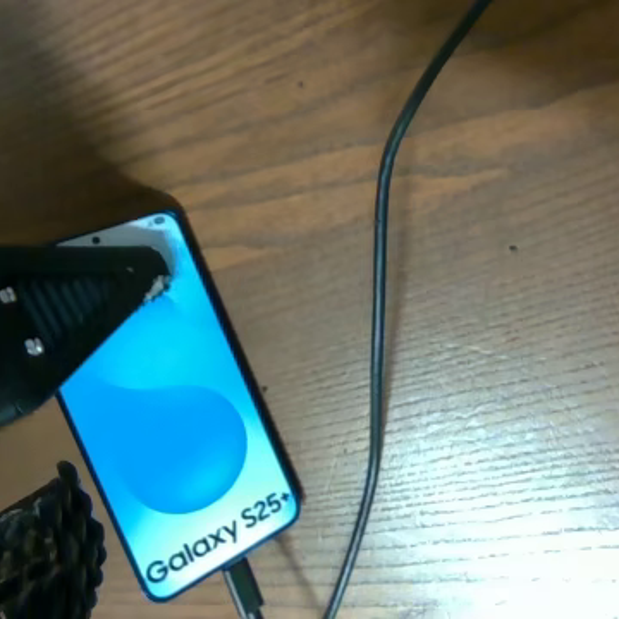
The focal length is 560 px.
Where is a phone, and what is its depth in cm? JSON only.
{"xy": [160, 398], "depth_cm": 25.7}
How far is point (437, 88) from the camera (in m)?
0.22
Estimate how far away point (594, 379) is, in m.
0.22
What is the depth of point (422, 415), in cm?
24.4
